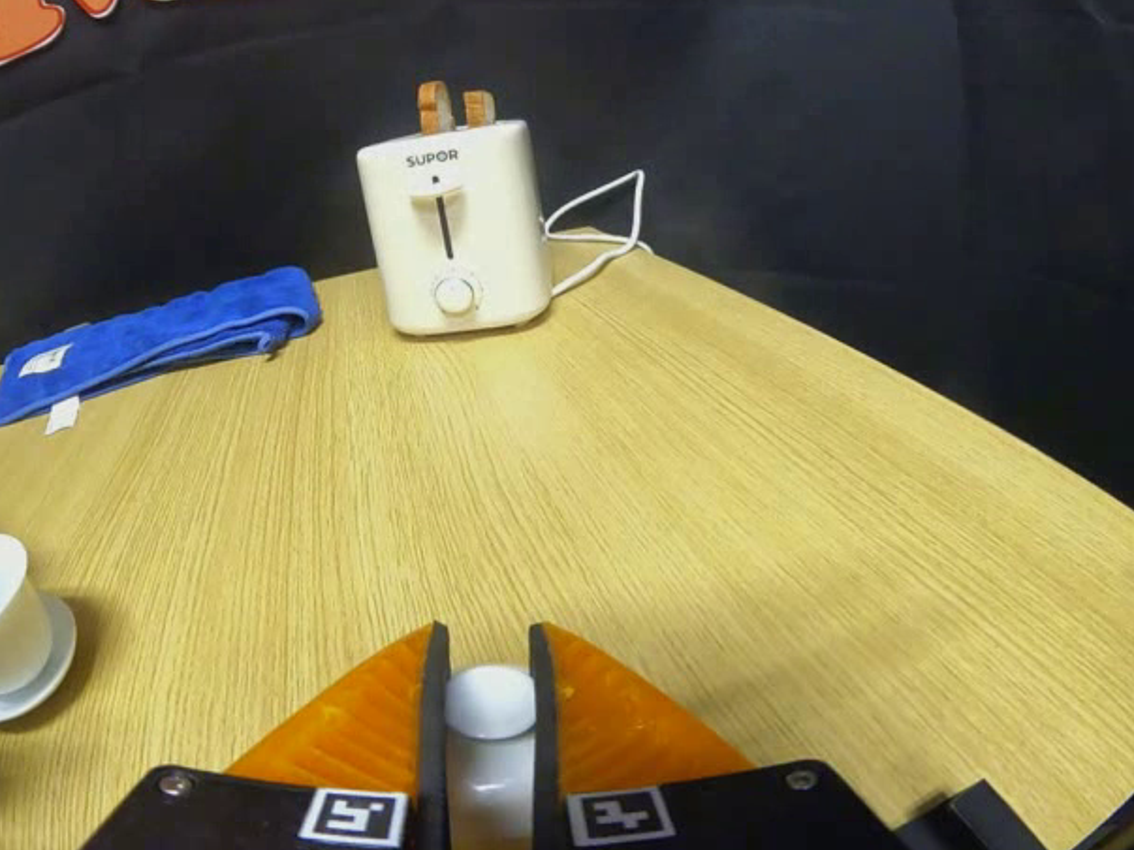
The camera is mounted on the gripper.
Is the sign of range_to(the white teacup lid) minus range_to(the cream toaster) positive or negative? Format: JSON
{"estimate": "negative"}
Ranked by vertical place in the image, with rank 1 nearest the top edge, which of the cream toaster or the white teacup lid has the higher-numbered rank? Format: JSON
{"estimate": "the white teacup lid"}
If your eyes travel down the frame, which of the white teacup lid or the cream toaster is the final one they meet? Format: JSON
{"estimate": "the white teacup lid"}
